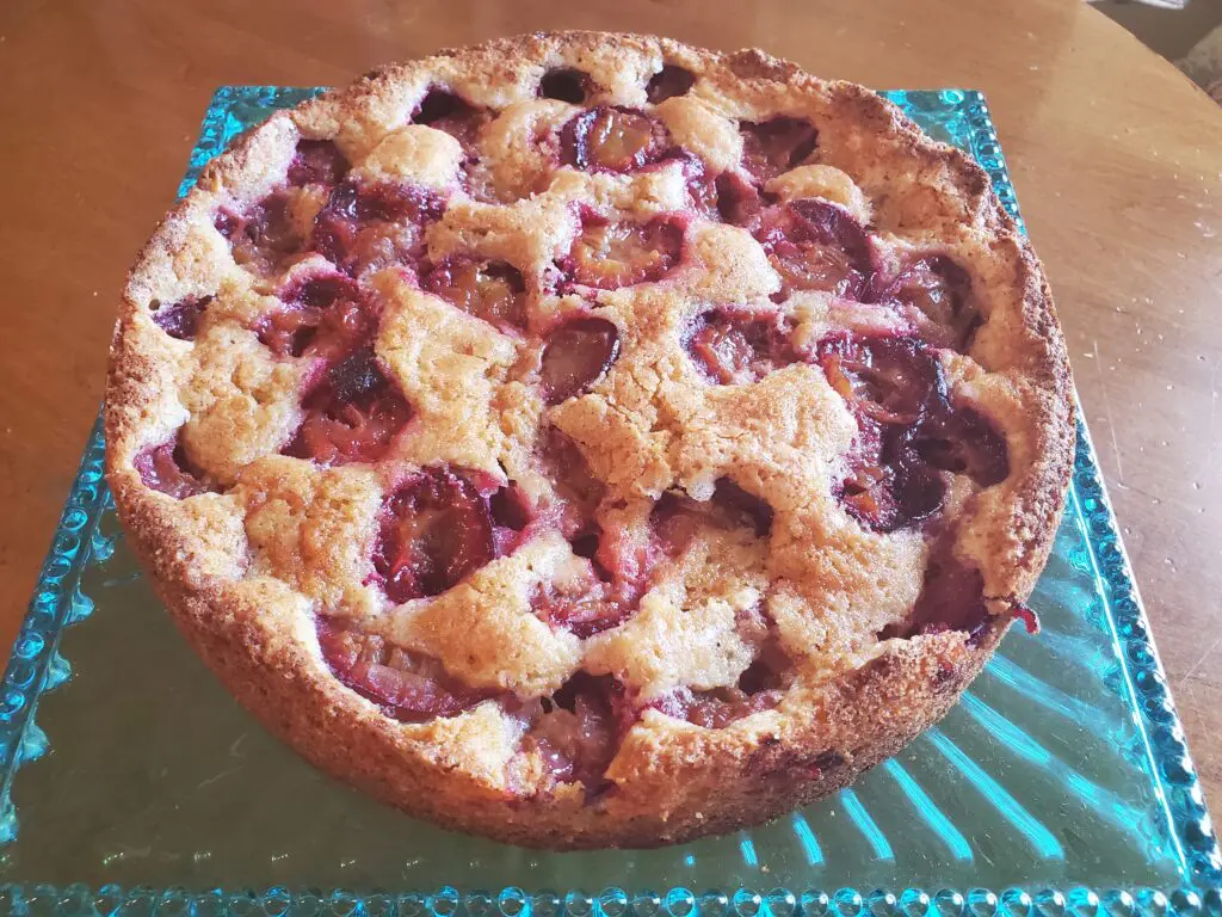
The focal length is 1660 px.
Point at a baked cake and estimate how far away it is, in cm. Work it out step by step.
Location: (590, 437)
Edges: (105, 414), (1066, 444)
Size in pixels = sqrt((1066 - 105)**2 + (444 - 414)**2) = 961 px
Real size ~ 23.5 cm
Distance = focal length * real size / size in pixels = 1660 * 23.5 / 961 = 40.6 cm
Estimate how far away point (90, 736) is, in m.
0.41
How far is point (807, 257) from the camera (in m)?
0.44
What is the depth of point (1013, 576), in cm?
38.4
